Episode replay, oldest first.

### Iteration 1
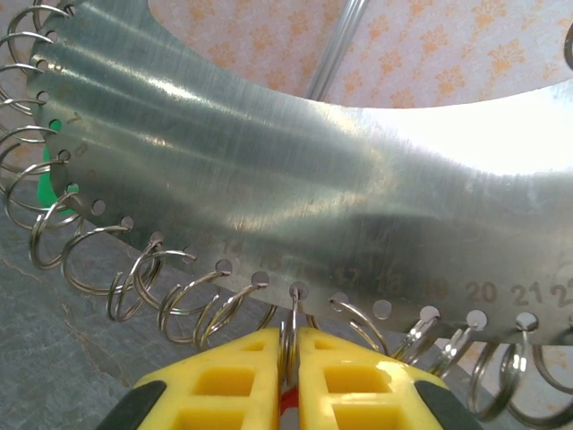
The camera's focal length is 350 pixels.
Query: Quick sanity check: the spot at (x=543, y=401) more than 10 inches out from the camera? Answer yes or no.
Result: yes

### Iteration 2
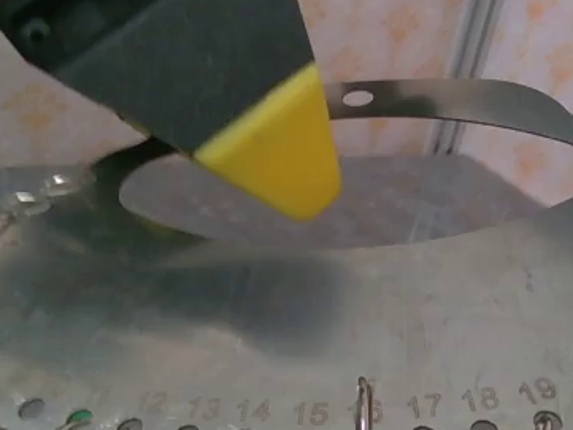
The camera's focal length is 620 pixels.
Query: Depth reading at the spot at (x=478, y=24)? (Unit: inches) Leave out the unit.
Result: 32.4

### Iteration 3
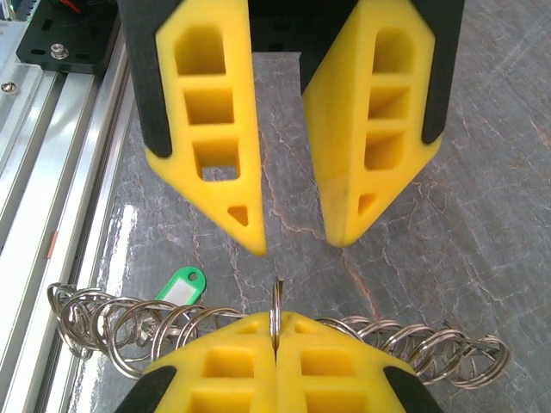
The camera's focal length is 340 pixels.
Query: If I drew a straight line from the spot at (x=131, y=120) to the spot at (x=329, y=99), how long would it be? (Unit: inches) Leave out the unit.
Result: 8.9
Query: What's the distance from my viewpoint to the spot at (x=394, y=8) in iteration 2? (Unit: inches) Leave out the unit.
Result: 31.0

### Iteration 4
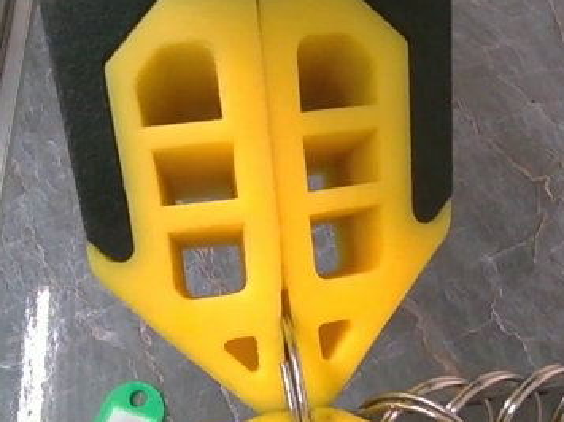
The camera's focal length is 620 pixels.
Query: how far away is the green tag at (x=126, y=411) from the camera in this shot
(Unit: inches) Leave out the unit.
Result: 8.8
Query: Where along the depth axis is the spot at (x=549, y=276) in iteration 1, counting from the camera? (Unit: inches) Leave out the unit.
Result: 2.9
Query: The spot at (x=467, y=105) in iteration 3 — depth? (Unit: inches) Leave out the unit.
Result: 13.4
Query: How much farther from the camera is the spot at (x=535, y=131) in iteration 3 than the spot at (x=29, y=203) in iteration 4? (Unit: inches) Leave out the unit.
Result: 2.6
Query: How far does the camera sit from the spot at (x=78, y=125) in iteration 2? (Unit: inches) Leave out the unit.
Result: 27.3
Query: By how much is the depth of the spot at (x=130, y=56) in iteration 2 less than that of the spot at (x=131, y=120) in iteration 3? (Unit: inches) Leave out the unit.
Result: 5.2
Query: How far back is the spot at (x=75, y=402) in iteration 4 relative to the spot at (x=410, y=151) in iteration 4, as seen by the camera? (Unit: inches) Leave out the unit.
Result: 5.6
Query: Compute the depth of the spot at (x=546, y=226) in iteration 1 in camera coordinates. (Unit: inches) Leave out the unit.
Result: 2.9
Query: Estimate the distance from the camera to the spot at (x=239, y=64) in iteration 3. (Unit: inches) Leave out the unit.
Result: 2.9
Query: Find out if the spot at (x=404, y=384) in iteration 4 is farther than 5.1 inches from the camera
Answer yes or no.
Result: yes
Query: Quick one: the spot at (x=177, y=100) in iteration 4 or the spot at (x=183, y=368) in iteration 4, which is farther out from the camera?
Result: spot at (x=183, y=368) in iteration 4
